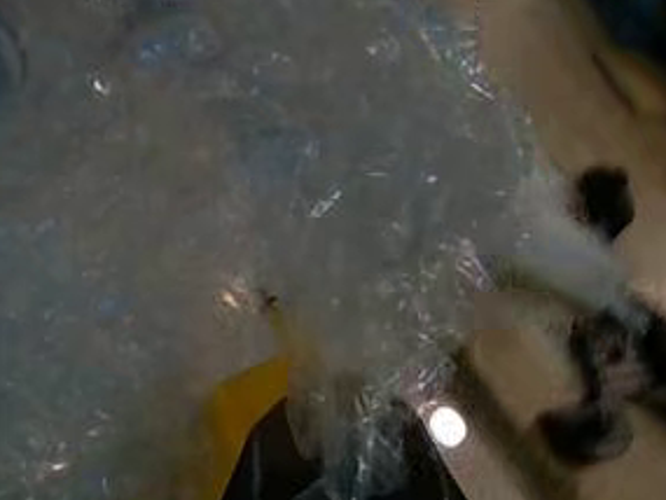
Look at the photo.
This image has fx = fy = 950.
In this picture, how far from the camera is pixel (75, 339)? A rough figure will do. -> 0.12 meters
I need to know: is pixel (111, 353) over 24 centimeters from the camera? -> no
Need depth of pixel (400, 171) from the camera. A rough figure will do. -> 0.11 meters
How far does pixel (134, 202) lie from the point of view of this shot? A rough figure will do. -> 0.12 meters
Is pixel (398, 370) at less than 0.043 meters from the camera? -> no
